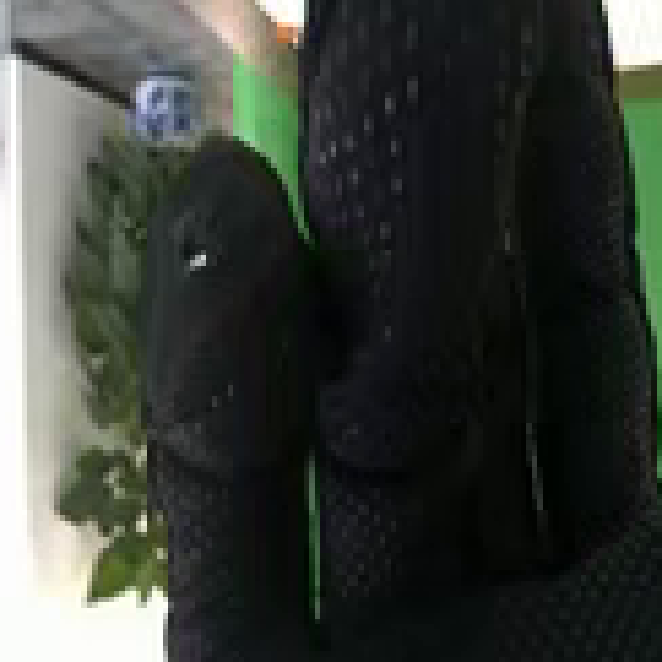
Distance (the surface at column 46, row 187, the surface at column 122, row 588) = 1.0 m.
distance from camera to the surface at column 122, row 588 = 2.8 m.
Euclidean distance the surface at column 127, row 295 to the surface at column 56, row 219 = 0.3 m.
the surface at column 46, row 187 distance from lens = 2.6 m.
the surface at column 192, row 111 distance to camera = 2.6 m.
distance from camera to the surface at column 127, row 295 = 2.6 m.
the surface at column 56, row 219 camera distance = 2.6 m.
